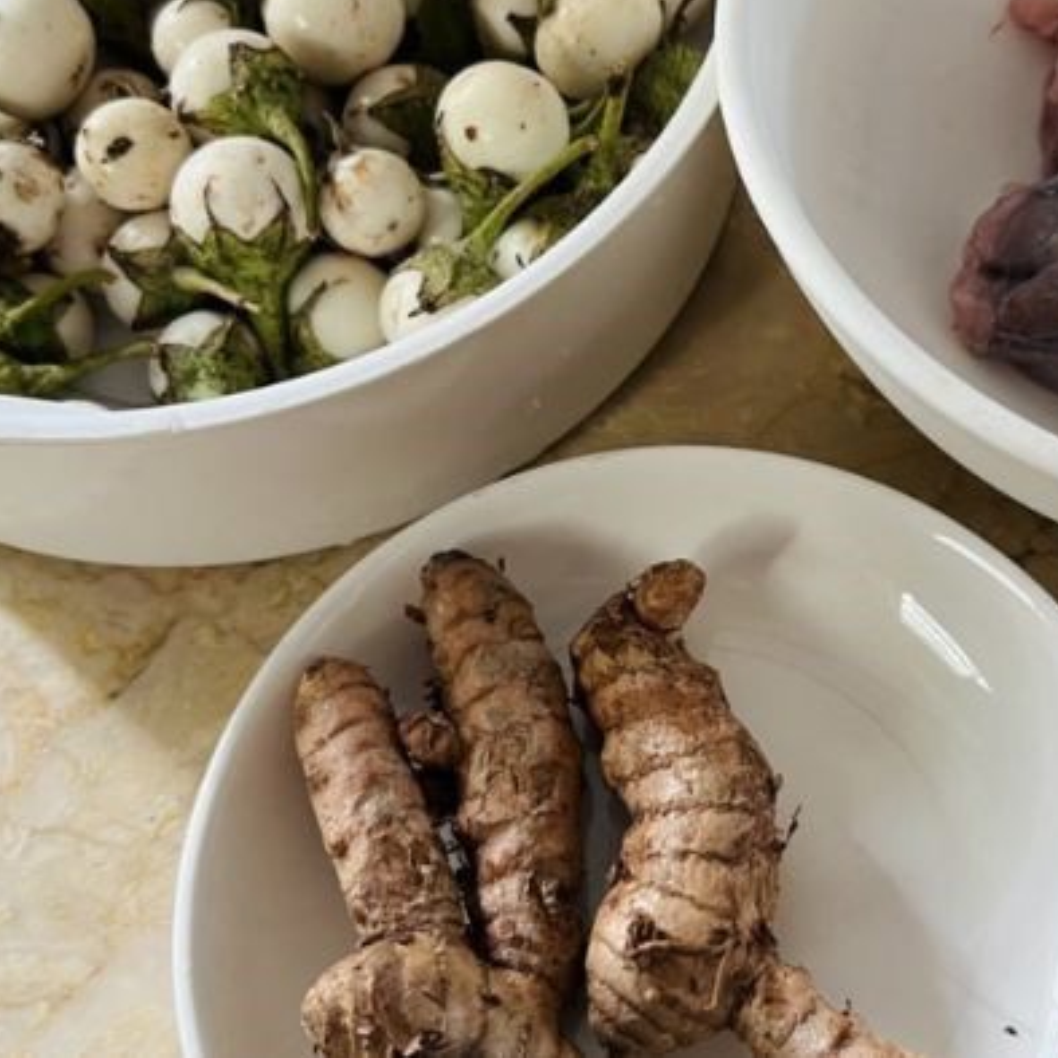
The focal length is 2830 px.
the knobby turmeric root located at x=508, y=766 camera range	0.461 m
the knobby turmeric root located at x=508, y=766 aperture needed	0.026 m
